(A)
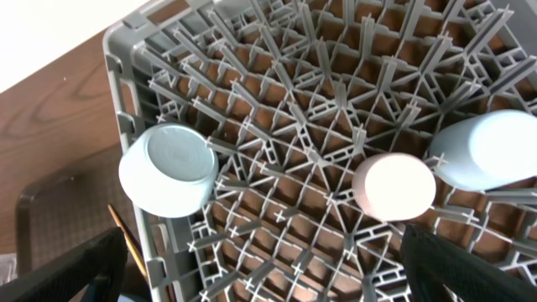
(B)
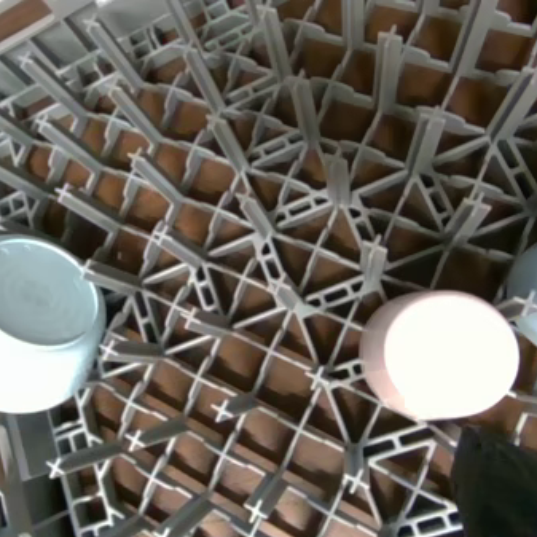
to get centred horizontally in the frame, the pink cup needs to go left.
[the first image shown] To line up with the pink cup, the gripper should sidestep right.
